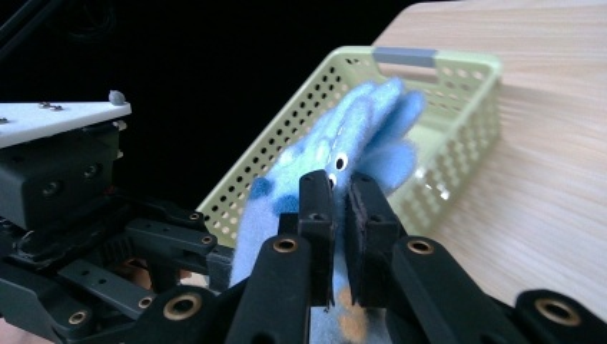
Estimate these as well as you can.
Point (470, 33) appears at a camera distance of 397 millimeters.
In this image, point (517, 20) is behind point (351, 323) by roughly 278 millimeters.
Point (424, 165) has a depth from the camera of 227 millimeters.
